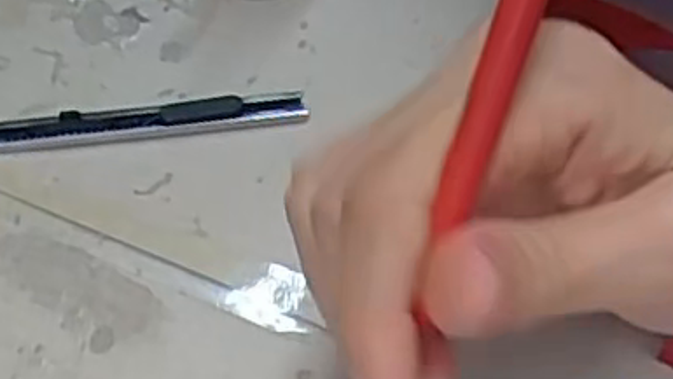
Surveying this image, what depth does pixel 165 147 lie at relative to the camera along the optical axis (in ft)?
1.090

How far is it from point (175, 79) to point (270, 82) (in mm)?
34

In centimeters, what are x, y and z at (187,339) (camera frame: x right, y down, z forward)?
(-4.5, 4.6, 29.7)

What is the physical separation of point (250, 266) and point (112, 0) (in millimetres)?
124

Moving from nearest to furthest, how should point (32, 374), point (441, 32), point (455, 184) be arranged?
point (455, 184) < point (32, 374) < point (441, 32)

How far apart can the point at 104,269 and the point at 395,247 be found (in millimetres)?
160

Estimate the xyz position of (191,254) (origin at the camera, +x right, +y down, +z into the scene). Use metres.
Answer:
(-0.047, 0.021, 0.312)

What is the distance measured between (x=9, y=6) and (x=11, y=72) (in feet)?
0.106

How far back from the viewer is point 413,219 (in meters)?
0.171

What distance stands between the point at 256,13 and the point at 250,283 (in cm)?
11.4

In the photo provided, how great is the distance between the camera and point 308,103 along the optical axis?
1.130ft

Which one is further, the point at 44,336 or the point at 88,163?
the point at 88,163

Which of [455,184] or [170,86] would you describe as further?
[170,86]

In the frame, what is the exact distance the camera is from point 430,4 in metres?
0.378

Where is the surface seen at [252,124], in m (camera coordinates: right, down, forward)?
(-0.029, -0.022, 0.339)

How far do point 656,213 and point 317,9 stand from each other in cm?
21.2

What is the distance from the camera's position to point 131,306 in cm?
30.2

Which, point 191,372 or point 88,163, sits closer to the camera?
point 191,372

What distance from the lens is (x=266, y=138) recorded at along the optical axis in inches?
13.30

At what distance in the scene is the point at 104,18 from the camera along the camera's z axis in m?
0.364

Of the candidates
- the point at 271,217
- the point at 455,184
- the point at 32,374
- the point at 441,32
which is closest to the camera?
the point at 455,184

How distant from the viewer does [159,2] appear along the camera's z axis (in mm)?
370

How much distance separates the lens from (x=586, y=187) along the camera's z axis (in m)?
0.190
